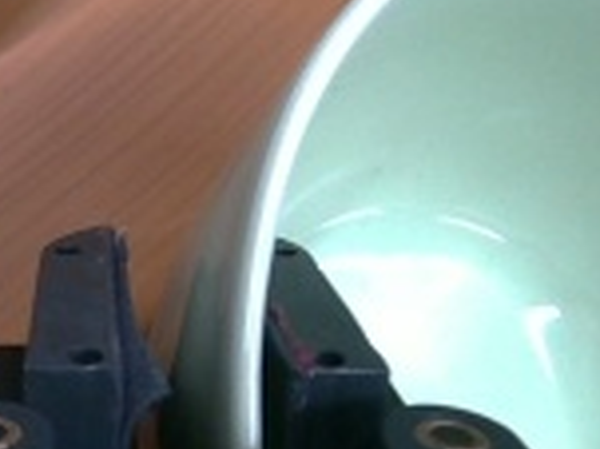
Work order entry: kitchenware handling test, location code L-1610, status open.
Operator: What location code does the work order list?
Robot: Location code L-1610
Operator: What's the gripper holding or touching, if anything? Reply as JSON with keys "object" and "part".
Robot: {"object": "bowl", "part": "rim/side wall"}
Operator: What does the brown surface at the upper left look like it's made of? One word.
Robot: Wood
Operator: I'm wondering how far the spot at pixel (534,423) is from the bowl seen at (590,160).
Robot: Roughly 4.5 cm
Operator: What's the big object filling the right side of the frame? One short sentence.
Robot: It's a pale green bowl with a shiny inside.
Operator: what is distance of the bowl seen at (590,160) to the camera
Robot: Roughly 14.0 cm
